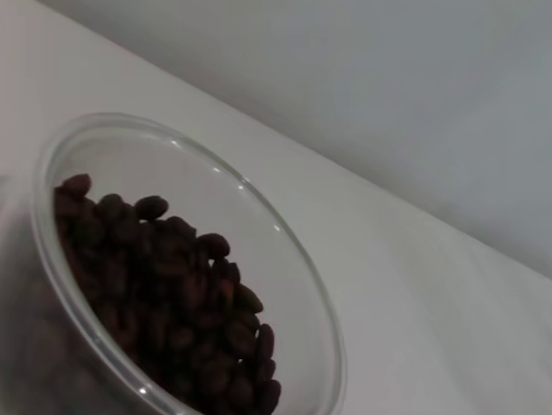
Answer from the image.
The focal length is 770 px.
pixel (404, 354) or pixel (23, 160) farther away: Pixel (404, 354)
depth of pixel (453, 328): 474 millimetres
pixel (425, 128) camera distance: 514 millimetres
